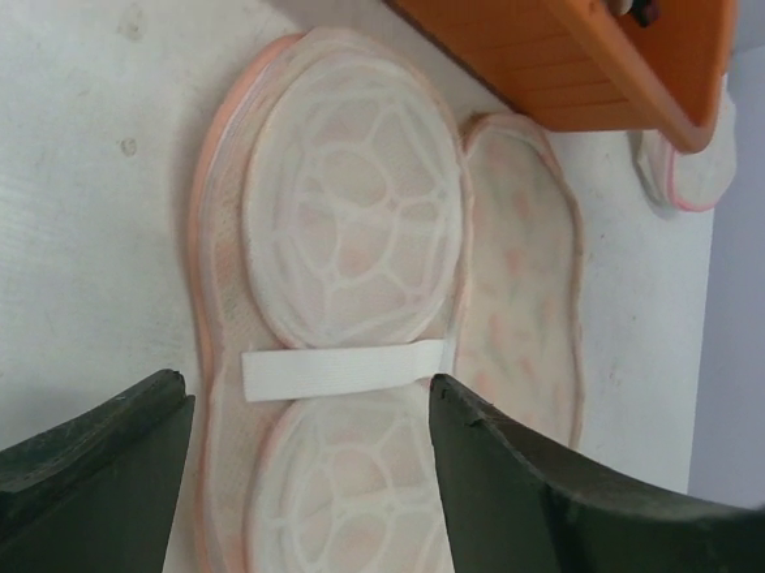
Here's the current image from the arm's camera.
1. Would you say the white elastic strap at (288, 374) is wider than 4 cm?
No.
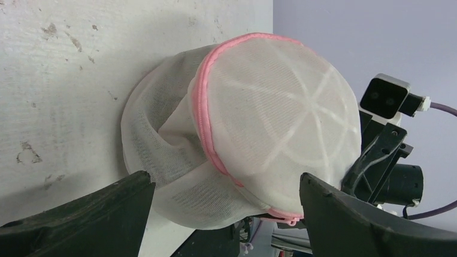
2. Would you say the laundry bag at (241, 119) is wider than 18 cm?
No.
